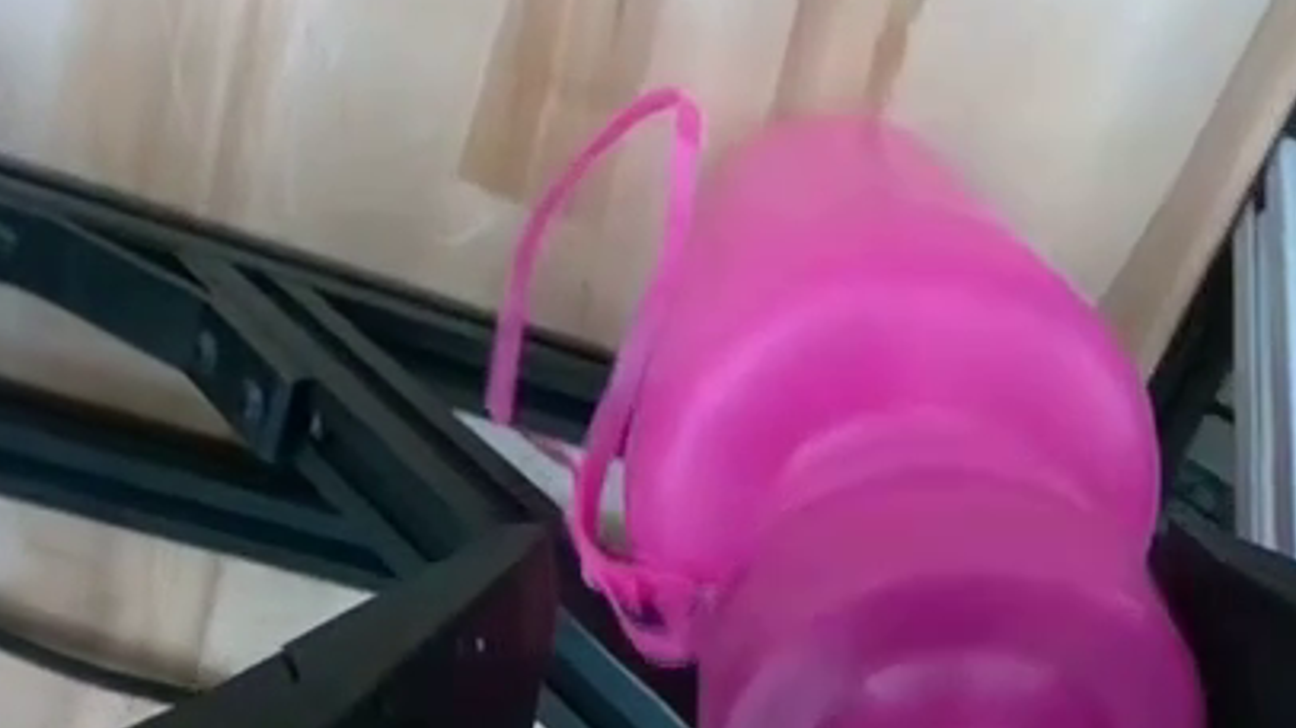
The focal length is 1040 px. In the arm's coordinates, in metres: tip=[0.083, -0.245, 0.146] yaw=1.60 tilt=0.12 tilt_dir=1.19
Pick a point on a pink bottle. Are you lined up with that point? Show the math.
Pink bottle: pixel (920, 598)
Where the gripper would land: (864, 560)
Gap right in the image ~ -0.001 m
Gap up in the image ~ 0.011 m, ignoring height (the point only appears below the landing spot because of the viewpoint)
Image right, in the arm's axes = (cos(yaw), sin(yaw)) = (cos(1.60), sin(1.60)) = (-0.029, 1.000)
Image up, in the arm's axes = (-sin(yaw), cos(yaw)) = (-1.000, -0.029)
Move = gap right * image right + gap up * image up = -0.001 * (-0.029, 1.000) + 0.011 * (-1.000, -0.029) = (-0.011, -0.001) m
Target = tip + move = (0.083, -0.245) + (-0.011, -0.001) = (0.072, -0.246) m
Length of the move = sqrt((-0.011)**2 + (-0.001)**2) = 0.011 m
Lined up (within 0.02 m)? 0.011 < 0.02, so yes
